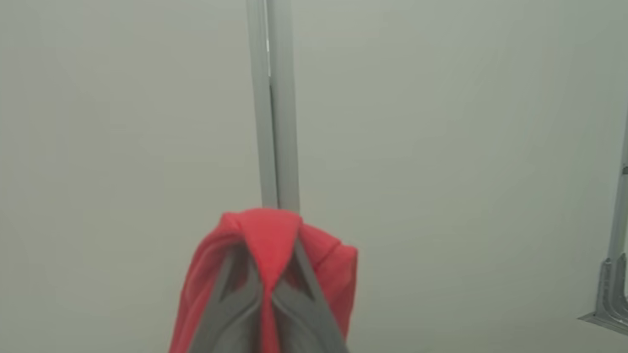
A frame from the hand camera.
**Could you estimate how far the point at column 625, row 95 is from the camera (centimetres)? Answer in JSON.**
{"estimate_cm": 108}

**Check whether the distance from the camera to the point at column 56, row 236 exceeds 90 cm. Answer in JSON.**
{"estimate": false}

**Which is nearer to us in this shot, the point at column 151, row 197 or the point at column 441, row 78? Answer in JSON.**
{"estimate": "point at column 151, row 197"}

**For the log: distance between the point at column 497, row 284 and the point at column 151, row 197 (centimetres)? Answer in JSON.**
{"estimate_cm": 81}

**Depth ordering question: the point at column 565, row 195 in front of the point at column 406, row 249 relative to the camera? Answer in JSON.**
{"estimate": false}

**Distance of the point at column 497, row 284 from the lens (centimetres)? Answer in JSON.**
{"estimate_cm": 100}

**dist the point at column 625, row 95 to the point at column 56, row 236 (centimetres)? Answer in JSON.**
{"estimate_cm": 127}

